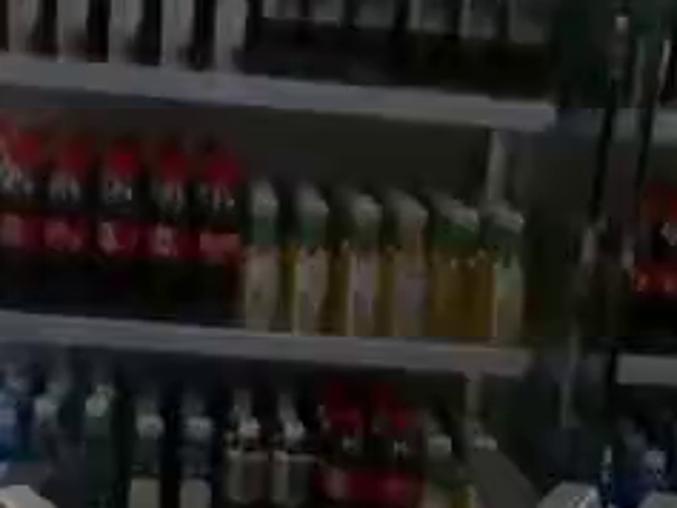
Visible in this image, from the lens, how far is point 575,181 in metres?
1.34

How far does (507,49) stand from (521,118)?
107mm

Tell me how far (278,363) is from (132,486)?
0.34 meters

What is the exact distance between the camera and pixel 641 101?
1282 mm

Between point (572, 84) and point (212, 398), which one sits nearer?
point (572, 84)

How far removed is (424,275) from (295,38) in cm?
39.0

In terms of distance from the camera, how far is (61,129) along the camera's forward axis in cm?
148.8

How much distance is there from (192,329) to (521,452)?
531 mm

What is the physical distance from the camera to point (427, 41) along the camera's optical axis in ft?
4.53

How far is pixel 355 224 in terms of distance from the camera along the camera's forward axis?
4.534ft

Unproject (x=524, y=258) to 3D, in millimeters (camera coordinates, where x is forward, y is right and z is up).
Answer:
(1436, 268, -6)

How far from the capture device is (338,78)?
136.8 cm

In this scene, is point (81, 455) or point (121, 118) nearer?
point (81, 455)

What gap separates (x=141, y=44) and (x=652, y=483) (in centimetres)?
99.7

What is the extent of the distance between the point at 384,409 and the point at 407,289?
7.80 inches

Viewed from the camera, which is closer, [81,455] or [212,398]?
[81,455]

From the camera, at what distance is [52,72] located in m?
1.26

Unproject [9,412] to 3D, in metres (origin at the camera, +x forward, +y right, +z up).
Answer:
(1.343, -0.484, -0.233)

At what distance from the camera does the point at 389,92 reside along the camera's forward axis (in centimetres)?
133.1

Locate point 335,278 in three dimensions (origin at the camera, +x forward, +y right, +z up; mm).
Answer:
(1392, -9, -35)

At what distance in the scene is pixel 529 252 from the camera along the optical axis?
1448 millimetres
